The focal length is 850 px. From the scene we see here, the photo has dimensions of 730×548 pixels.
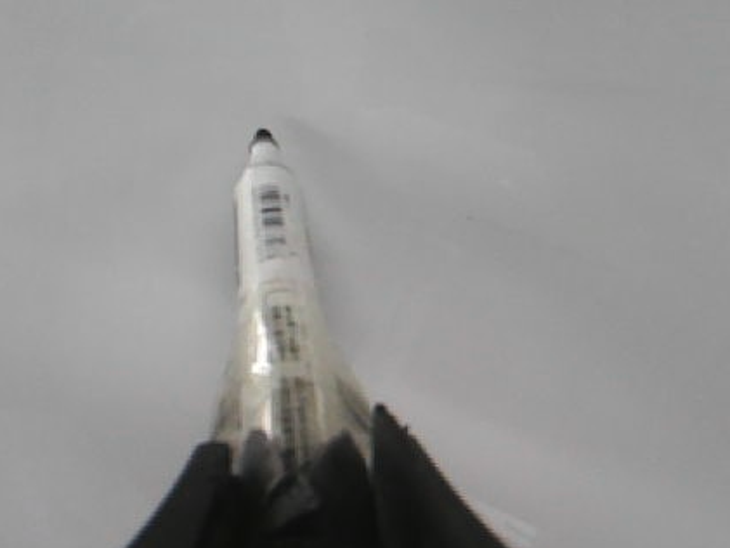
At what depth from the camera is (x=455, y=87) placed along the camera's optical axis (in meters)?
0.200

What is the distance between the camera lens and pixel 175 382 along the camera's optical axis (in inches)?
10.18

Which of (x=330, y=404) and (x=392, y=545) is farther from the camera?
(x=330, y=404)

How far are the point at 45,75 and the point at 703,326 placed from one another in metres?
0.184

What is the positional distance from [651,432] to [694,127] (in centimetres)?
7.3

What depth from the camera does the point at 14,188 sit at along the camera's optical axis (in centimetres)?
25.7

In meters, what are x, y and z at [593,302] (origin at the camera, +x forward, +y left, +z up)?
(0.205, -0.053, -0.007)

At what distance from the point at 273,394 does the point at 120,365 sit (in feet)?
0.496

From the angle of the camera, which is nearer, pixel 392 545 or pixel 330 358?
pixel 392 545

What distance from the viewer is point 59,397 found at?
279 mm

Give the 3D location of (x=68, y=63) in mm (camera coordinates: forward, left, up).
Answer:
(235, 83, 59)

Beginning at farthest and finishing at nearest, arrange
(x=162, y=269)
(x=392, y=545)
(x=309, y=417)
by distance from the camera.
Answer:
(x=162, y=269), (x=309, y=417), (x=392, y=545)

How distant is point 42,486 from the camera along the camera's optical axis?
29.6cm

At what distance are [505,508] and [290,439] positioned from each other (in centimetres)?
13.5

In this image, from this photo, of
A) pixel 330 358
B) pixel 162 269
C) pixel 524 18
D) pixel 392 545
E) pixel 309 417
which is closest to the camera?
pixel 392 545

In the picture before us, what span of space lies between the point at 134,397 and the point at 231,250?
66mm

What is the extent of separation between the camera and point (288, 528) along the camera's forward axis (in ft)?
0.293

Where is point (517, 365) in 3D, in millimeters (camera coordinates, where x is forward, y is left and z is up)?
(217, -38, -23)

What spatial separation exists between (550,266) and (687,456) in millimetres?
55

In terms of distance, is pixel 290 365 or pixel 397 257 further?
pixel 397 257

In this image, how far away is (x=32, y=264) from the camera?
265 mm

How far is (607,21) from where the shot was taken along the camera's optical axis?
0.603 feet

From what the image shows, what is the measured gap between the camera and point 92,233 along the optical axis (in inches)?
9.91
